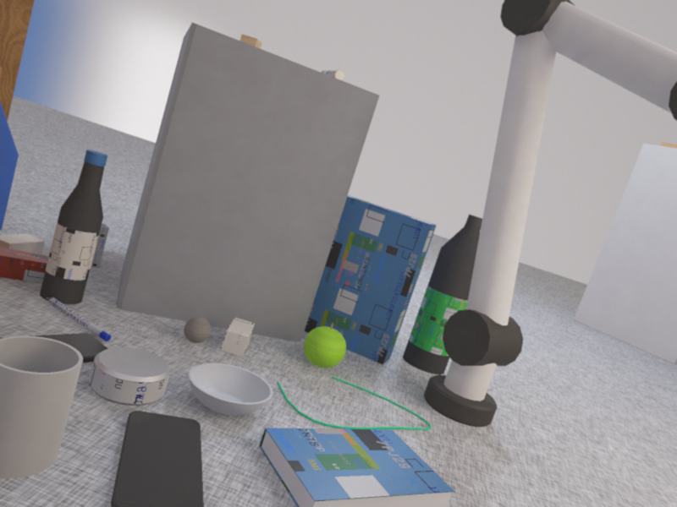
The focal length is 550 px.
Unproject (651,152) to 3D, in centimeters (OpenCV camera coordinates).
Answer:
(129.6, -41.9, 229.9)

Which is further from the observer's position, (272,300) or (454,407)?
(272,300)

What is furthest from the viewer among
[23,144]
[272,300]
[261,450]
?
[23,144]

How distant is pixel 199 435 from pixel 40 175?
153.8 cm

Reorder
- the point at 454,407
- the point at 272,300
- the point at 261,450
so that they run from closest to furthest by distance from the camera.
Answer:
the point at 261,450 → the point at 454,407 → the point at 272,300

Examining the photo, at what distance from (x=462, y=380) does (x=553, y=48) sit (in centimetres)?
54.5

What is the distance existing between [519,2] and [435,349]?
617 millimetres

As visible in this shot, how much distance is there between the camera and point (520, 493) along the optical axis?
703 mm

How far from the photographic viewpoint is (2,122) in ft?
1.741

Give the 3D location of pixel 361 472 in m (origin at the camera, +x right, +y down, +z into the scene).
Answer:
(0.024, 0.231, 0.583)

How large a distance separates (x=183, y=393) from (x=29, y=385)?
258 millimetres

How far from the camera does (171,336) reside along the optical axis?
841mm

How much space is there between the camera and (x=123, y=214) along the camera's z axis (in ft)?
5.313

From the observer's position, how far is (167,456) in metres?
0.531

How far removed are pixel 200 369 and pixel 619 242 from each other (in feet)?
7.036

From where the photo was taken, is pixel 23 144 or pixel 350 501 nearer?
pixel 350 501

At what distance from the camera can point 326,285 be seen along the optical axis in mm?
1053

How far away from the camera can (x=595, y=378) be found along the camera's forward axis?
1461mm

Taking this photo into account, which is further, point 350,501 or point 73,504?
point 350,501

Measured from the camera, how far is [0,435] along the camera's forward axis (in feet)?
1.442

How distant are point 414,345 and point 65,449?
2.276 ft

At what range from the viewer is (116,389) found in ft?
1.977

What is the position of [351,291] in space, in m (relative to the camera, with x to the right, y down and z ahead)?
(0.025, 0.072, 1.037)
